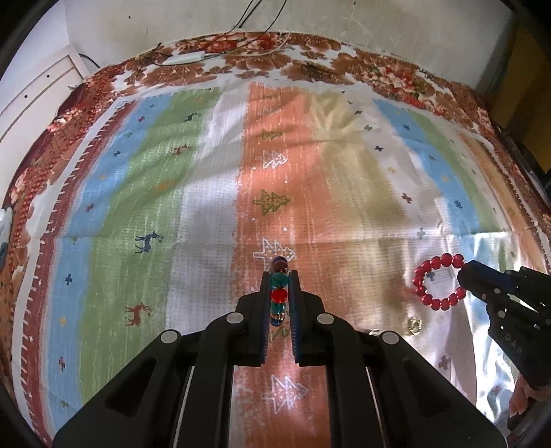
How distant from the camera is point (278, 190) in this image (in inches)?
10.12

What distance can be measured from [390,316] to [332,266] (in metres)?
0.084

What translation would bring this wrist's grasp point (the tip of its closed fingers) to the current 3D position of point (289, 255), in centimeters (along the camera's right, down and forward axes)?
(1.1, -0.7, 8.5)

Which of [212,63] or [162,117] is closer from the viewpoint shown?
[162,117]

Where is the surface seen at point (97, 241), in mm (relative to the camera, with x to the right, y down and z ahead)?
(-232, 17, 196)

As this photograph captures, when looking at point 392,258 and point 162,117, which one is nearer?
point 392,258

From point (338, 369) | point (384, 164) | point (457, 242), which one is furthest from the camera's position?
point (384, 164)

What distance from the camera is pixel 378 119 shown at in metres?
0.382

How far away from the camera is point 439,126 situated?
0.448 metres

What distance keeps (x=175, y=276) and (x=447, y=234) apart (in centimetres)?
35.7

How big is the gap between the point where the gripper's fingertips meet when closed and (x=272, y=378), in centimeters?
9.9

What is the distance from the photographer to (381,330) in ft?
0.581

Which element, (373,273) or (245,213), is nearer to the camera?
(373,273)

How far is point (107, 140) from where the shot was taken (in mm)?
299

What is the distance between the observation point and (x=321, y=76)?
1.546 ft

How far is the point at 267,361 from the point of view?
0.158m

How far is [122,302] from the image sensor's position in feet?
0.548

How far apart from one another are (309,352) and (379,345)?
0.023 m

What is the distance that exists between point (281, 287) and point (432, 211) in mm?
276

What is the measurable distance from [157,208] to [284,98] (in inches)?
12.95

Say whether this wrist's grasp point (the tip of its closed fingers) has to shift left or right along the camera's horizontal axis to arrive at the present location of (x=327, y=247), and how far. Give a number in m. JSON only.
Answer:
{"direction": "right", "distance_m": 0.052}

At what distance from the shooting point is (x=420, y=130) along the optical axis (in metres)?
0.403

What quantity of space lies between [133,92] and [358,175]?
2.056ft

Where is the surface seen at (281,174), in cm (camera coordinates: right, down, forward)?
(0.3, -7.0, 27.1)

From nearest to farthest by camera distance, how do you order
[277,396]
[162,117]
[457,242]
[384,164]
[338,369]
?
[338,369] < [277,396] < [457,242] < [384,164] < [162,117]

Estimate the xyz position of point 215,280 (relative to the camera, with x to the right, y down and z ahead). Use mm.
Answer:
(-62, 51, 194)

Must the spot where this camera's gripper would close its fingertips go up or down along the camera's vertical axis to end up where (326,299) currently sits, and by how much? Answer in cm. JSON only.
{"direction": "down", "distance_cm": 3.4}
